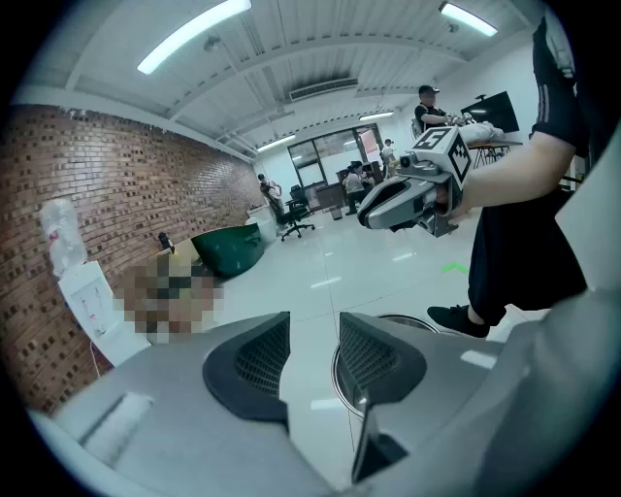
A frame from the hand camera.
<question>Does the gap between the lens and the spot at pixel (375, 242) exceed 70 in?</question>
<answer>No.</answer>
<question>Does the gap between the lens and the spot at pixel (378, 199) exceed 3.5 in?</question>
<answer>Yes.</answer>
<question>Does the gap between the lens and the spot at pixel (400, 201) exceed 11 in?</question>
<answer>No.</answer>
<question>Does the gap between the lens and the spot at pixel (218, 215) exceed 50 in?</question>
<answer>Yes.</answer>
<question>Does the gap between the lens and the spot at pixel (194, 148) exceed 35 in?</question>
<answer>Yes.</answer>
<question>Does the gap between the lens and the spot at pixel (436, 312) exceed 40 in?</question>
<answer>No.</answer>
